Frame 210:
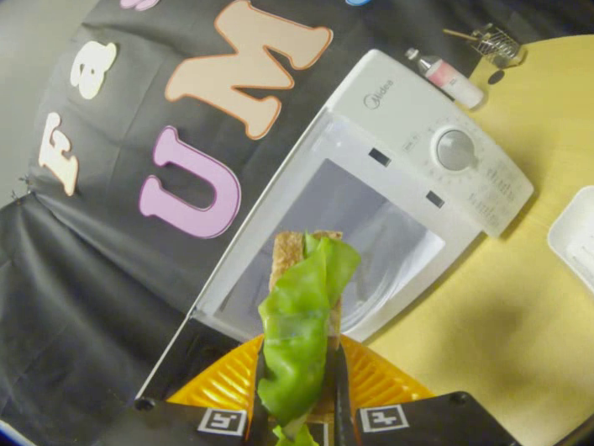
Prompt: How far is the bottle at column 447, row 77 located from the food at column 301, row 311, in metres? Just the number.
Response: 0.548

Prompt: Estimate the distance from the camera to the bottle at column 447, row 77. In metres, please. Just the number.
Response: 0.394

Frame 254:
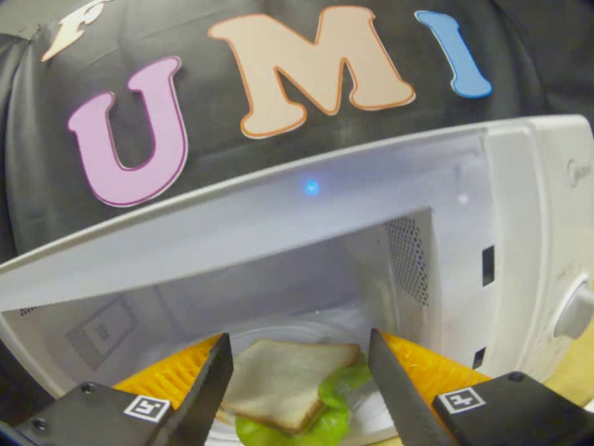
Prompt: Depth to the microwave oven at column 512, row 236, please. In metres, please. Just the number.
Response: 0.097

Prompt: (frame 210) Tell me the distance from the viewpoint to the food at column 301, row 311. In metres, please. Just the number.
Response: 0.107

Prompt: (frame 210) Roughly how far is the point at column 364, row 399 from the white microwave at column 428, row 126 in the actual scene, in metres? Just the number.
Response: 0.233

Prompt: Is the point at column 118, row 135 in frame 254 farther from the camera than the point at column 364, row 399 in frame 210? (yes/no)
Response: Yes

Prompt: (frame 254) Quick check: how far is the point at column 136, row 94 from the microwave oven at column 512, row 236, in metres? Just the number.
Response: 0.623

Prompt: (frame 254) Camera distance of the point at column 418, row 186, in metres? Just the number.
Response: 0.099

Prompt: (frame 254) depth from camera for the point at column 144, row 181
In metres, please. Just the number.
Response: 0.452

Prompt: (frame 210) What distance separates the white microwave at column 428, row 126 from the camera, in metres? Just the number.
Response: 0.206

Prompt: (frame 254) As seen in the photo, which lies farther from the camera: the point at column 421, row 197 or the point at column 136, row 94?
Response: point at column 136, row 94

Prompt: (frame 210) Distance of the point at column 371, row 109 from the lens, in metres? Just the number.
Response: 0.204

